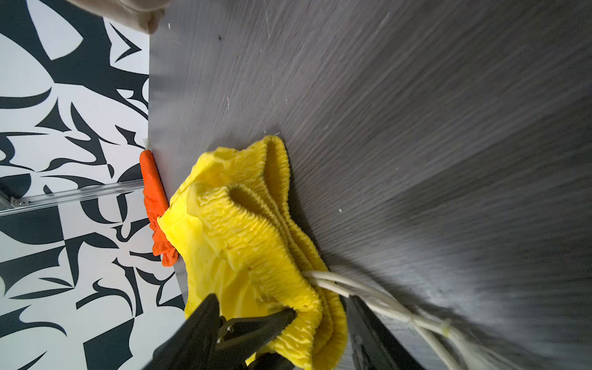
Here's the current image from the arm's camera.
Distance of the bunched waistband located at (244, 224) relative to the spot at (508, 200)? A rough figure will do.
About 132 millimetres.
Distance of the spot at (163, 330) relative to the spot at (211, 119)? A rough figure will do.
About 831 millimetres.
Distance of the spot at (161, 285) relative to the spot at (423, 55)? A rough figure will do.
About 993 millimetres.
Distance of the spot at (290, 68) relative to the spot at (339, 248)? A rough figure will do.
About 125 millimetres.
